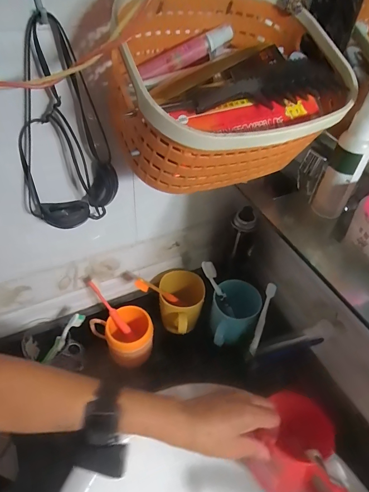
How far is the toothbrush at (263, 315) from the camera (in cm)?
53.6
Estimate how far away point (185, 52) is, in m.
0.321
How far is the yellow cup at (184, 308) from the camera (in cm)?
60.1
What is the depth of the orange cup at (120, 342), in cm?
56.0
